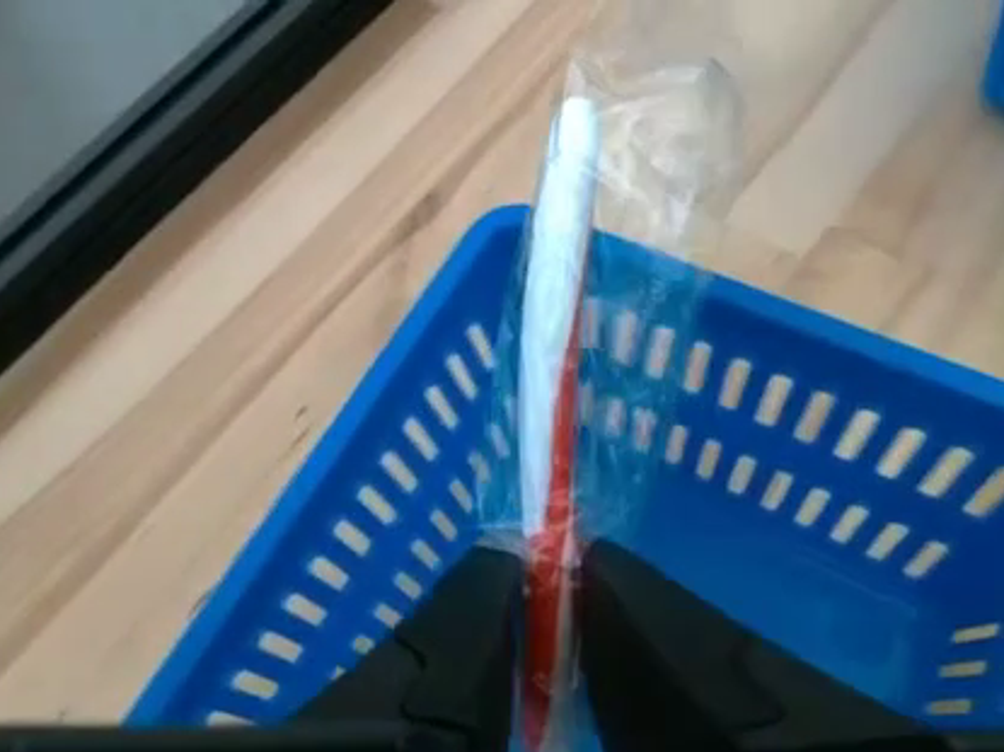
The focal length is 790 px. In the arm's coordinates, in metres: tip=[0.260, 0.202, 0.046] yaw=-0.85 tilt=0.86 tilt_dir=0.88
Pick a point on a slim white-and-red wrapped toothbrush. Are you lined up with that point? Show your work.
Slim white-and-red wrapped toothbrush: pixel (550, 458)
Where the gripper would land if lowered vertically: (550, 578)
Gap right in the image ~ 0.001 m
Gap up in the image ~ 0.014 m
Image right, in the arm's axes = (cos(yaw), sin(yaw)) = (cos(-0.85), sin(-0.85)) = (0.660, -0.751)
Image up, in the arm's axes = (-sin(yaw), cos(yaw)) = (0.751, 0.660)
Move = gap right * image right + gap up * image up = 0.001 * (0.660, -0.751) + 0.014 * (0.751, 0.660) = (0.011, 0.008) m
Goal = tip + move = (0.260, 0.202) + (0.011, 0.008) = (0.271, 0.210) m
Length of the move = sqrt(0.011**2 + 0.008**2) = 0.014 m
Lined up (within 0.02 m)? 0.014 < 0.02, so yes
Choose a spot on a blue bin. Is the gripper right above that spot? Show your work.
Blue bin: pixel (862, 521)
Where the gripper would land if lowered vertically: (550, 578)
Gap right in the image ~ 0.053 m
Gap up in the image ~ 0.020 m
Image right, in the arm's axes = (cos(yaw), sin(yaw)) = (cos(-0.85), sin(-0.85)) = (0.660, -0.751)
Image up, in the arm's axes = (-sin(yaw), cos(yaw)) = (0.751, 0.660)
Move = gap right * image right + gap up * image up = 0.053 * (0.660, -0.751) + 0.020 * (0.751, 0.660) = (0.050, -0.027) m
Goal = tip + move = (0.260, 0.202) + (0.050, -0.027) = (0.310, 0.175) m
Length of the move = sqrt(0.050**2 + (-0.027)**2) = 0.057 m
Lined up (within 0.02 m)? 0.057 >= 0.02, so no
